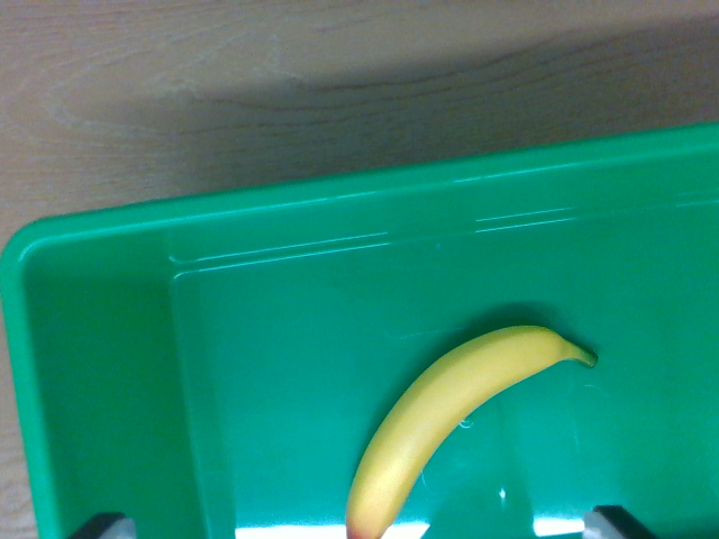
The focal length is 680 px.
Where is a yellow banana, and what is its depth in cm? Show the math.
Location: (506, 356)
Endpoints: (349, 496), (553, 332)
Apparent size = √((553 − 349)² + (496 − 332)²) = 262 px
Physical size ≈ 15.4 cm
Depth = focal length × physical size ÷ apparent size = 680 × 15.4 ÷ 262 = 40.0 cm
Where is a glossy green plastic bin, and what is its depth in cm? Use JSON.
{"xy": [216, 348], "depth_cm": 42.9}
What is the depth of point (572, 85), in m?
0.411
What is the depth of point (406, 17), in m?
0.413
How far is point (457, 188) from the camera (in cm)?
29.2
